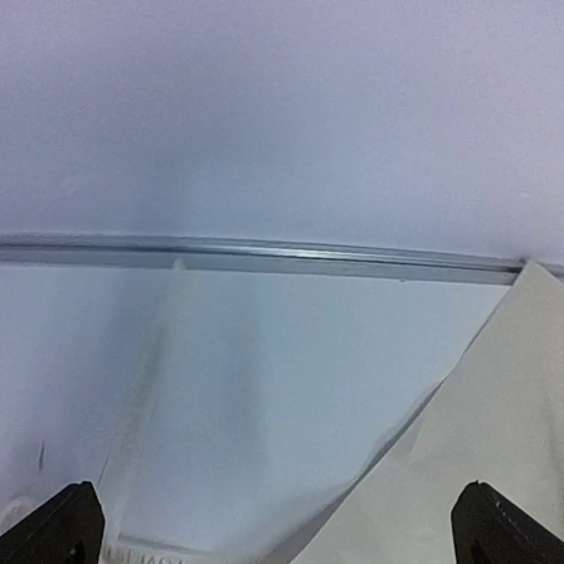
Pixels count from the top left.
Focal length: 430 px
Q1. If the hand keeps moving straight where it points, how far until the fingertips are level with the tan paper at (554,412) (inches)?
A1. That'd be 8.1 inches.

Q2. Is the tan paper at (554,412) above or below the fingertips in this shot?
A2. In the shot, the tan paper at (554,412) is above the fingertips.

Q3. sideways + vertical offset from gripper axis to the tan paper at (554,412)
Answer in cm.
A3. Go 26.4 centimeters to the right and 16.7 centimeters down.

